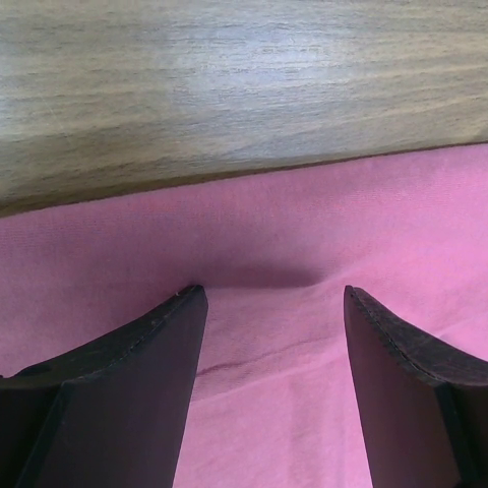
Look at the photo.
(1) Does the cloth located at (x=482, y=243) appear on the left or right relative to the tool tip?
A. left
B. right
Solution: B.
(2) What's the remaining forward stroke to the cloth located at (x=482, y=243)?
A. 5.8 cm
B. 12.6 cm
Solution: A.
